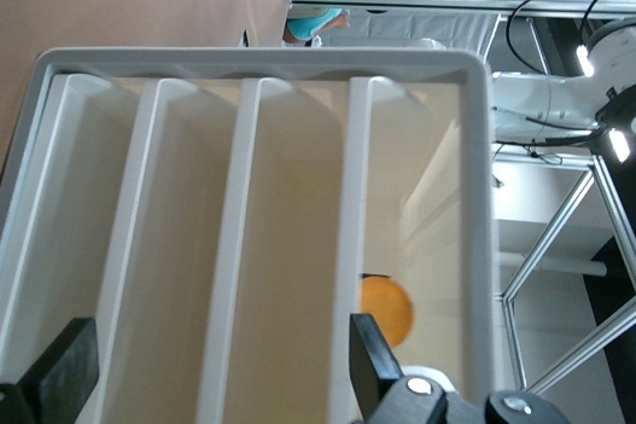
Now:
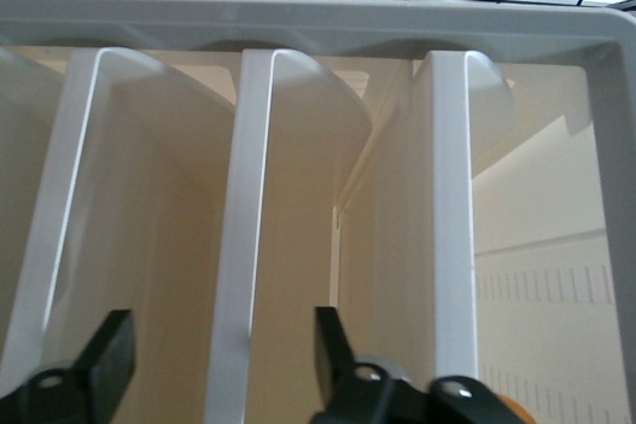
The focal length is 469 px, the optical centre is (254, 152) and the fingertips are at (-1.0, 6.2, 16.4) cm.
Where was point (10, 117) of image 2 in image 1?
[104, 124]
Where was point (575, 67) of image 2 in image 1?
[453, 84]
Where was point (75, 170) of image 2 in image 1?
[144, 164]
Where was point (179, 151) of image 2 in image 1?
[211, 145]
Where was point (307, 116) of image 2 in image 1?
[291, 119]
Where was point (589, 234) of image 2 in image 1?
[454, 196]
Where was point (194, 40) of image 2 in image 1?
[216, 72]
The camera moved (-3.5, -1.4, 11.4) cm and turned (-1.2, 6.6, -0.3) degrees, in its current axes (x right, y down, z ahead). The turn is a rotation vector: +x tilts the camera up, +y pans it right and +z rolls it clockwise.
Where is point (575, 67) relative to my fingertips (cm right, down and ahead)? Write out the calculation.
Match in image 1: (453, 84)
Lens distortion: small
With the camera's turn undone = (453, 84) rotated by (1.2, -6.6, 0.3) degrees = (393, 78)
Disparity in x = 393 - 575 = -182 px
Pixels from centre = 393 - 254 = 139 px
Depth = (focal length * move right - pixels from centre * move ahead) / disparity = (469 * (-3.5) - 139 * 11.4) / (-182) = (-1641.5 - 1584.6) / (-182) = -3226.1 / (-182) = 17.7 cm
Right of the camera = (x - centre x) * depth / focal length = (575 - 254) * 17.7 / 469 = 12.1 cm
Down from the camera = (y - centre y) * depth / focal length = (67 - 152) * 17.7 / 469 = -3.2 cm
From the fingertips = (right, down, depth) - fingertips = (12.1, -3.2, 17.7) - (-1.0, 6.2, 16.4) = (13.1, -9.4, 1.3) cm
Between the fingers? no
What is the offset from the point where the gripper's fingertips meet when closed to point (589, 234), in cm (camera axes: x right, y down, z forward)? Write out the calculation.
Match in image 1: (454, 196)
Lens distortion: small
With the camera's turn undone = (454, 196) rotated by (1.2, -6.6, 0.3) degrees = (392, 185)
Disparity in x = 392 - 589 = -197 px
Pixels from centre = 392 - 254 = 138 px
Depth = (focal length * move right - pixels from centre * move ahead) / disparity = (469 * (-3.5) - 138 * 11.4) / (-197) = (-1641.5 - 1573.2) / (-197) = -3214.7 / (-197) = 16.3 cm
Right of the camera: about 11.8 cm
Down from the camera: about 2.9 cm
From the fingertips = (right, down, depth) - fingertips = (11.8, 2.9, 16.3) - (-1.0, 6.2, 16.4) = (12.8, -3.3, -0.1) cm
Between the fingers? no
